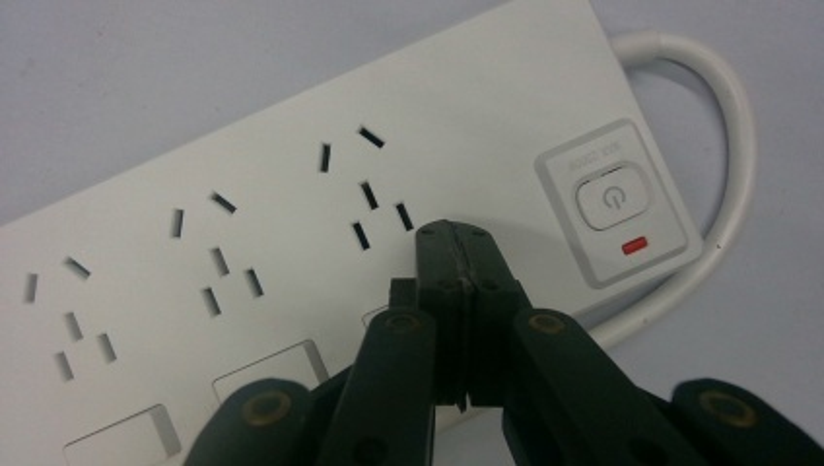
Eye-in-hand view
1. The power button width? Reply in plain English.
Just about 1.8cm.
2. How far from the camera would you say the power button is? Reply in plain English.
Close to 10.9cm.
